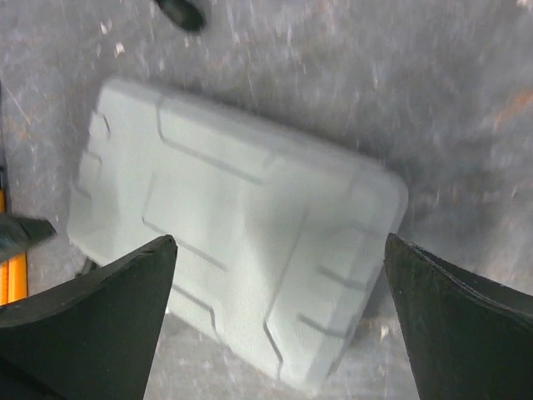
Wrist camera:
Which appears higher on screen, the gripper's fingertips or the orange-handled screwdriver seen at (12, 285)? the gripper's fingertips
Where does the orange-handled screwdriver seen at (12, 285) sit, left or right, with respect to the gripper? left
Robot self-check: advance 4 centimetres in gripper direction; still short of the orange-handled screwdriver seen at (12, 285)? yes
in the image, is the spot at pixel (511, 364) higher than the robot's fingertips no
